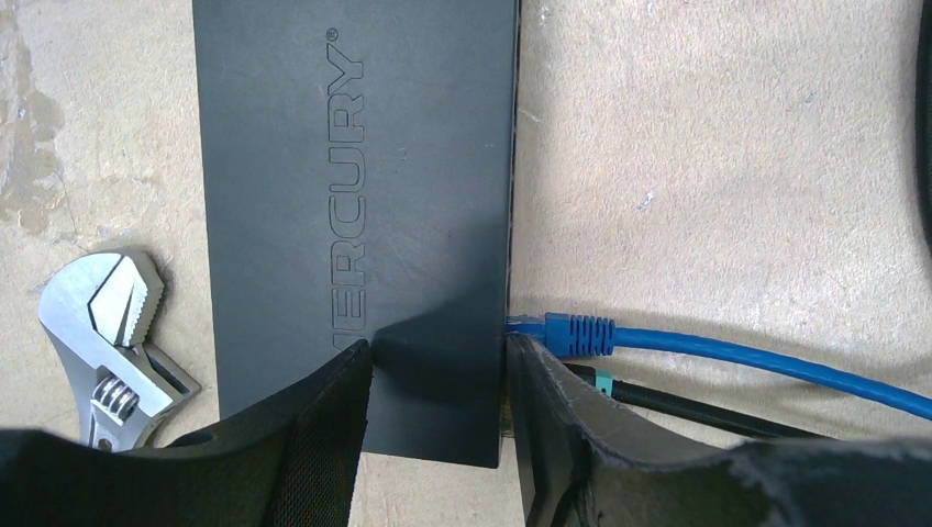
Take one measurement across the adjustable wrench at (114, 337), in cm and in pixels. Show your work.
Real span: about 7.5 cm
Edges: (86, 256), (148, 436)
Span in the image = sqrt((148 - 86)^2 + (436 - 256)^2) = 190 px
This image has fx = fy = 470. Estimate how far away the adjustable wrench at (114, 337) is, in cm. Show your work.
Distance = focal length * real span / span in the image = 470 * 7.5 / 190 = 18.6 cm
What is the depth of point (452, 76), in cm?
13.2
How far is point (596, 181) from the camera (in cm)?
15.5
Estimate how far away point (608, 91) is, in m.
0.150
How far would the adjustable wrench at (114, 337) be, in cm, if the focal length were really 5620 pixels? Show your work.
Distance = focal length * real span / span in the image = 5620 * 7.5 / 190 = 221.8 cm
